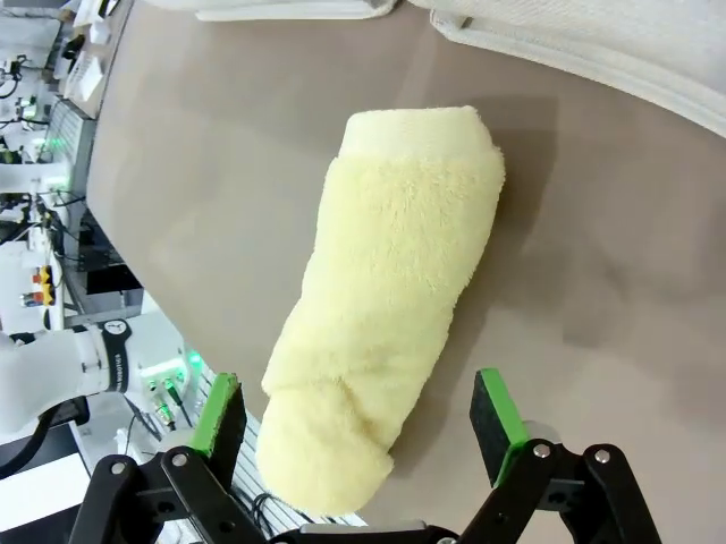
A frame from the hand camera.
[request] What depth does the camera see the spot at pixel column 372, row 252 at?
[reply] approx. 16.2 cm
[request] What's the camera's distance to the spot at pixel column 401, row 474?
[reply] approx. 24.3 cm
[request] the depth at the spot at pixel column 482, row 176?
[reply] approx. 15.3 cm
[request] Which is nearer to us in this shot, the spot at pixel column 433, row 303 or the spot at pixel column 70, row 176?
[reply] the spot at pixel column 433, row 303
